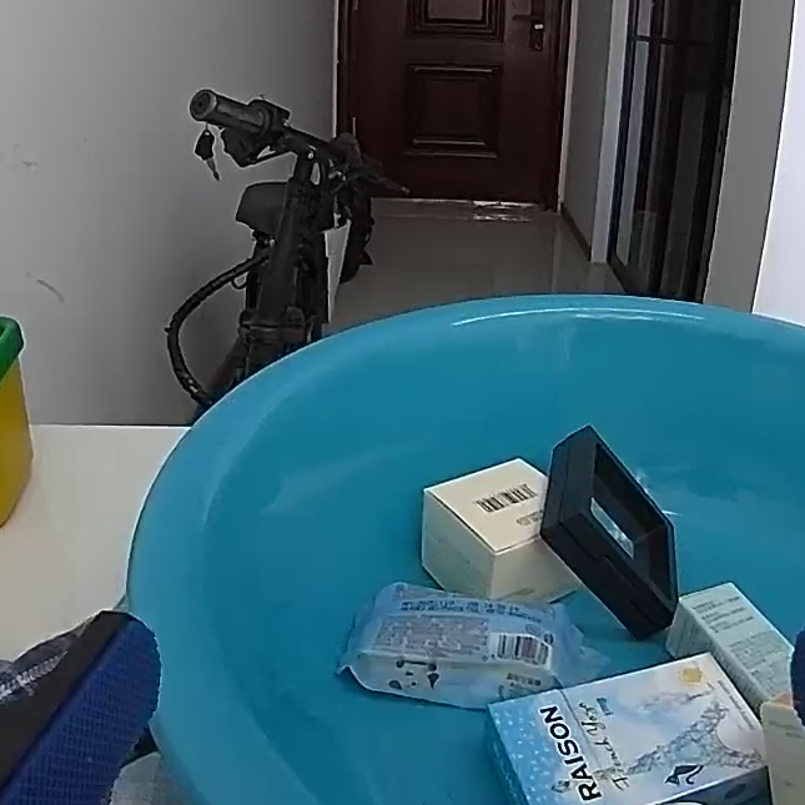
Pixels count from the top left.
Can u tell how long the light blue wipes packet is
Estimated 0.095 metres.

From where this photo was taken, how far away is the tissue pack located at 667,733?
Depth: 0.232 metres.

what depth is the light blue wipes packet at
It's about 0.266 metres away.

